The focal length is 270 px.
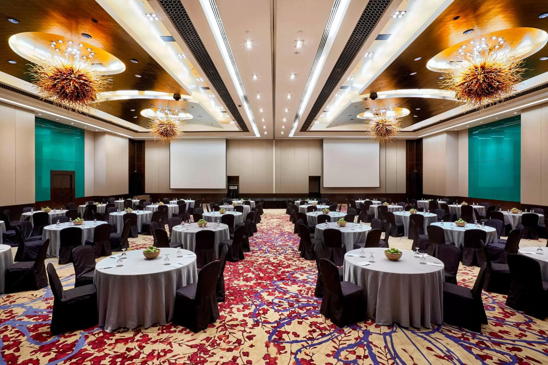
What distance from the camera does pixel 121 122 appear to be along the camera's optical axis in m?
15.5

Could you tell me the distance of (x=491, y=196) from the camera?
44.6 feet

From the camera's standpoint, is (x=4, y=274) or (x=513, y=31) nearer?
(x=4, y=274)

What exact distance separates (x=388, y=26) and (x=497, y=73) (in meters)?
2.49

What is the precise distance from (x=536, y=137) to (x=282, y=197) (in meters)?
13.6

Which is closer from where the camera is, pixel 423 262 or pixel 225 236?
pixel 423 262

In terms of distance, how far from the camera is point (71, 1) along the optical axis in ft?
16.0

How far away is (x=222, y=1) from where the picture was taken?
4.63 m

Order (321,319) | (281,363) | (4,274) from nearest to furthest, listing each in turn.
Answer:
1. (281,363)
2. (321,319)
3. (4,274)

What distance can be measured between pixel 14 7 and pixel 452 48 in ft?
33.2

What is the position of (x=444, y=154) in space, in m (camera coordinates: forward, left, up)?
(16.14, -10.04, 1.65)

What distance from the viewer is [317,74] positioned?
789 centimetres

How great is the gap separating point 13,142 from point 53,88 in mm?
7607

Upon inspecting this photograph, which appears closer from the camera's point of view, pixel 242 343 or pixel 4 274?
pixel 242 343

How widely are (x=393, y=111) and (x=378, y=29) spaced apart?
9.49 meters

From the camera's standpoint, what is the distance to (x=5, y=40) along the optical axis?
6.39 m

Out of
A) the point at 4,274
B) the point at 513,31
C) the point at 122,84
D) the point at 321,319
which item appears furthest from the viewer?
the point at 122,84

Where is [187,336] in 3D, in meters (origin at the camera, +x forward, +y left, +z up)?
(3.43, 1.09, -1.93)

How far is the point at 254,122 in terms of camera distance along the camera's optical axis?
47.8ft

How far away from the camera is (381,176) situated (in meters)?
19.7

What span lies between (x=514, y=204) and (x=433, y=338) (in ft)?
41.1

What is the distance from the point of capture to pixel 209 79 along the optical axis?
8219mm

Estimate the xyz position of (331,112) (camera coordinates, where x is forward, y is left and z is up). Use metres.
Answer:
(14.67, -3.05, 3.73)
